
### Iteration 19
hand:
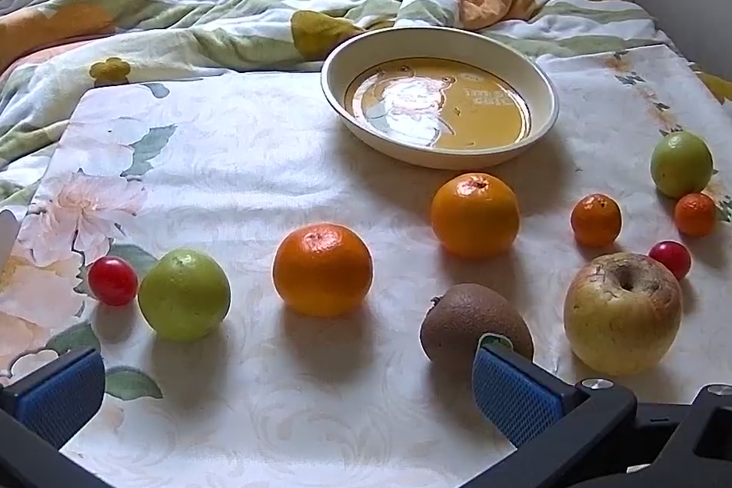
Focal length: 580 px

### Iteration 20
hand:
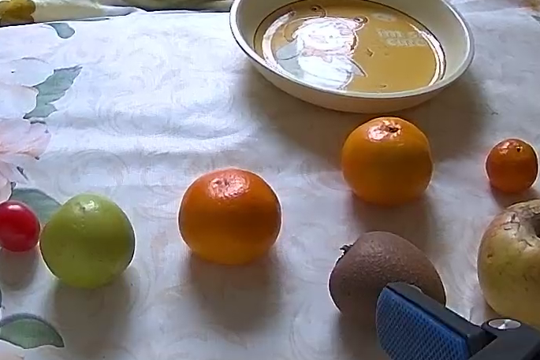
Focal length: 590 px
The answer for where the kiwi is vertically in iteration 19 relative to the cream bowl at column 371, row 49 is down.
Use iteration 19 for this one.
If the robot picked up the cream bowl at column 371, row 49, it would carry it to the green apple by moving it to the left in the frame.
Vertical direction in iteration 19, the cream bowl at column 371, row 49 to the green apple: down.
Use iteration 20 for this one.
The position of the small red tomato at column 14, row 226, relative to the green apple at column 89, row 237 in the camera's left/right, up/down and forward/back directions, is 5 centimetres to the left, 0 centimetres up and 3 centimetres forward.
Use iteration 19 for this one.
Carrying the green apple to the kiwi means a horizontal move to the right in the frame.
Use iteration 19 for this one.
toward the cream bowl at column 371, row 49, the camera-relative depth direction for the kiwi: farther
